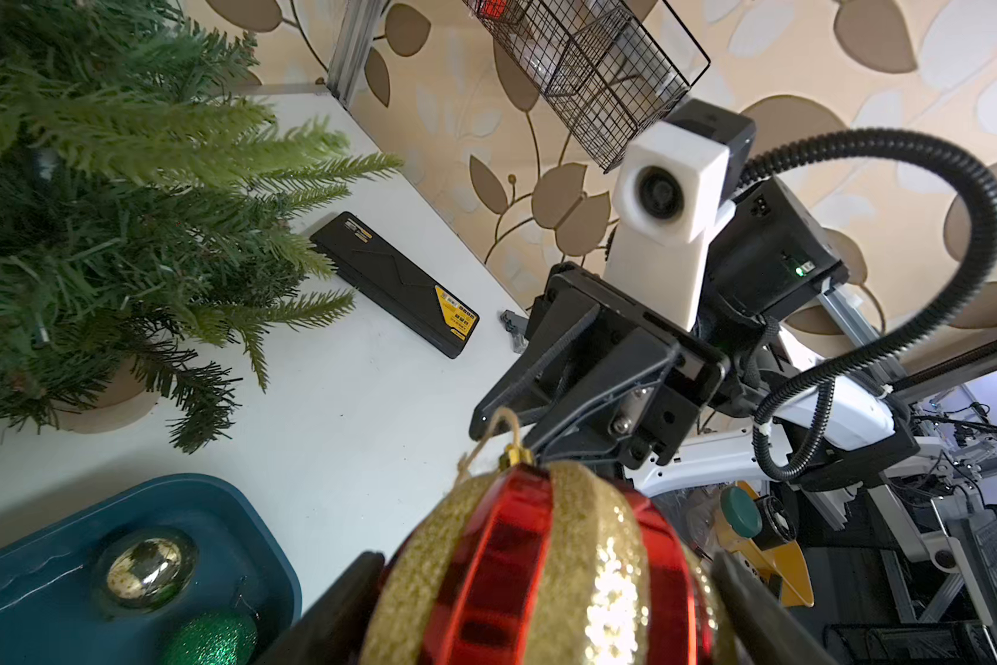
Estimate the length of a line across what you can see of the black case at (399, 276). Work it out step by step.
True size ≈ 8.6 cm
Edge pixels: (377, 304), (412, 261)
Apparent size = √((412 − 377)² + (304 − 261)²) = 55 px
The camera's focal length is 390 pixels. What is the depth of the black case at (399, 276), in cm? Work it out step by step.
Depth = focal length × true size ÷ apparent size = 390 × 8.6 ÷ 55 = 61.0 cm
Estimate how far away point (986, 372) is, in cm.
53.5
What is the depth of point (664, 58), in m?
0.525
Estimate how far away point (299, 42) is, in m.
0.645
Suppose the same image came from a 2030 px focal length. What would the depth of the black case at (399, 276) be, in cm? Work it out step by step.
Depth = focal length × true size ÷ apparent size = 2030 × 8.6 ÷ 55 = 317.4 cm
